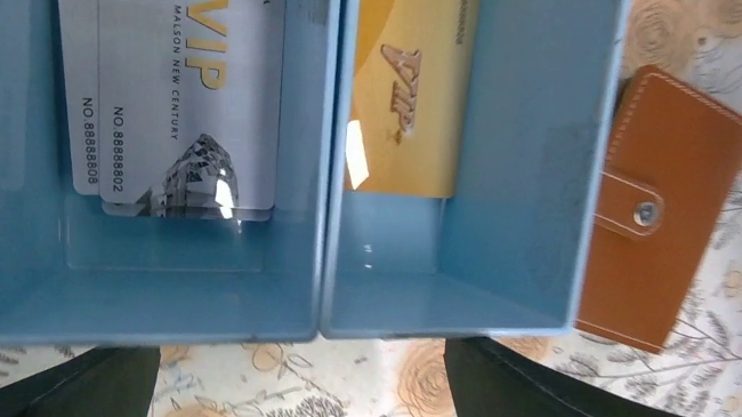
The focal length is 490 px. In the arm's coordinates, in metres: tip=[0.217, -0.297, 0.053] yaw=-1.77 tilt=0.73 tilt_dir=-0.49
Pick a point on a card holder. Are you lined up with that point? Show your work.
Card holder: pixel (679, 135)
Spot straight below the gripper: (278, 296)
Offset right in the image ≈ 0.157 m
Offset up in the image ≈ 0.062 m
Image right, in the arm's axes = (cos(yaw), sin(yaw)) = (cos(-1.77), sin(-1.77)) = (-0.198, -0.980)
Image up, in the arm's axes = (-sin(yaw), cos(yaw)) = (0.980, -0.198)
Move = offset right × image right + offset up × image up = 0.157 × (-0.198, -0.980) + 0.062 × (0.980, -0.198) = (0.030, -0.166) m
Target = tip + move = (0.217, -0.297) + (0.030, -0.166) = (0.247, -0.463) m
Length of the move = √(0.030² + (-0.166)²) = 0.169 m
Lined up (within 0.02 m)? 0.169 ≥ 0.02, so no
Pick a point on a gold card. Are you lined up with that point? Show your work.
Gold card: pixel (417, 21)
Spot straight below the gripper: (278, 296)
Offset right in the image ≈ 0.044 m
Offset up in the image ≈ 0.097 m
Image right, in the arm's axes = (cos(yaw), sin(yaw)) = (cos(-1.77), sin(-1.77)) = (-0.198, -0.980)
Image up, in the arm's axes = (-sin(yaw), cos(yaw)) = (0.980, -0.198)
Move = offset right × image right + offset up × image up = 0.044 × (-0.198, -0.980) + 0.097 × (0.980, -0.198) = (0.086, -0.062) m
Target = tip + move = (0.217, -0.297) + (0.086, -0.062) = (0.303, -0.359) m
Length of the move = √(0.086² + (-0.062)²) = 0.106 m
Lined up (within 0.02 m)? 0.106 ≥ 0.02, so no
